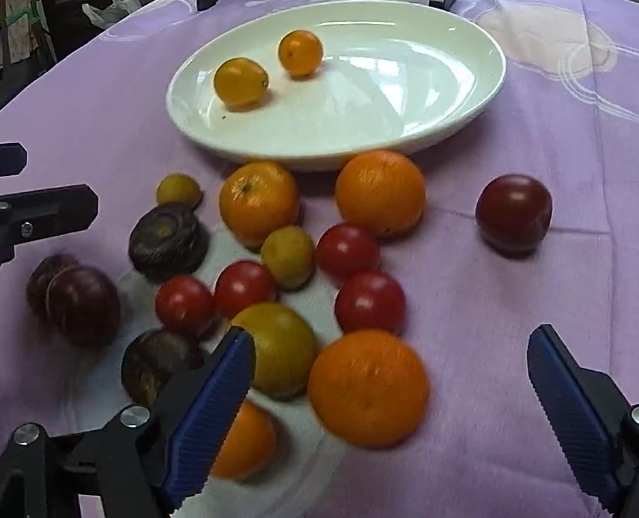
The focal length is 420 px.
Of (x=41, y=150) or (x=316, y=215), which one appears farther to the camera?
(x=41, y=150)

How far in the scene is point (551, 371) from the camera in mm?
91

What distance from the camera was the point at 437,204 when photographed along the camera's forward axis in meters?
0.227

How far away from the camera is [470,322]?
181mm

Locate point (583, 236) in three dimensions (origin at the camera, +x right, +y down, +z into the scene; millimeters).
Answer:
(142, -10, 196)

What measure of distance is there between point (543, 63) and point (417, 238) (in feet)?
0.770

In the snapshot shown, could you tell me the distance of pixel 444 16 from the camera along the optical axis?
31.8 cm

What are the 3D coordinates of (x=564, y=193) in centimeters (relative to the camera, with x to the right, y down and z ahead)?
(14.4, -3.8, 21.7)

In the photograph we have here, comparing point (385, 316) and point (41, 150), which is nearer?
point (385, 316)

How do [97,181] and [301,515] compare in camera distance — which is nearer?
[301,515]

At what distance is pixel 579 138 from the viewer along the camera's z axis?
241mm

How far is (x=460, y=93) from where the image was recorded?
27.5 centimetres

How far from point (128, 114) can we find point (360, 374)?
32.1cm

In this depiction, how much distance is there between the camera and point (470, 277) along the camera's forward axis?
19.6 centimetres

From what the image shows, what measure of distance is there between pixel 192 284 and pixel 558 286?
17.4cm

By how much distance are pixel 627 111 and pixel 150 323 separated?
1.181 ft

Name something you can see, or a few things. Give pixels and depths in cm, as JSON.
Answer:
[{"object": "white plate", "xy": [425, 96], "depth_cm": 28.2}]

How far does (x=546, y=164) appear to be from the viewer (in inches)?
9.17
